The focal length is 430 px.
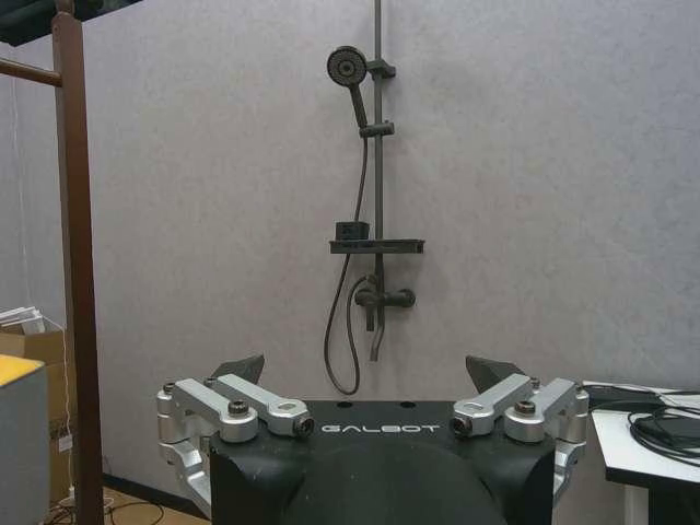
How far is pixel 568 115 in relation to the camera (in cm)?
115.4

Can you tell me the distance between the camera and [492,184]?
124.1cm

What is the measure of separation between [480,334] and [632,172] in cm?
58.7

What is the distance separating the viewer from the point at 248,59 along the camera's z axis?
1587 mm

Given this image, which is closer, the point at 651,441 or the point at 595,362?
the point at 651,441

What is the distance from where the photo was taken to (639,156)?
108.9cm

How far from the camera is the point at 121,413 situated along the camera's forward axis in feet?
6.384

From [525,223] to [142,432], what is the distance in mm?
1790

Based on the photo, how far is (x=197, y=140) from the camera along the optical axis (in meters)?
1.704

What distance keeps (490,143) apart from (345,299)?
663 mm

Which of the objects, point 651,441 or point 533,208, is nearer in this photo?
point 651,441

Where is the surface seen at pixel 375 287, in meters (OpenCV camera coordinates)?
(0.097, 0.069, 1.346)

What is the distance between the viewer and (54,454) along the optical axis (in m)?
1.834

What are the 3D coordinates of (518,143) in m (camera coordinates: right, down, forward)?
(0.493, -0.344, 1.208)

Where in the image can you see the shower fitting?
(372, 246)

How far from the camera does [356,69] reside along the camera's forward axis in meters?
1.204

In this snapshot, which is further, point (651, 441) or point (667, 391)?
point (667, 391)

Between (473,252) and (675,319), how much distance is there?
1.728ft
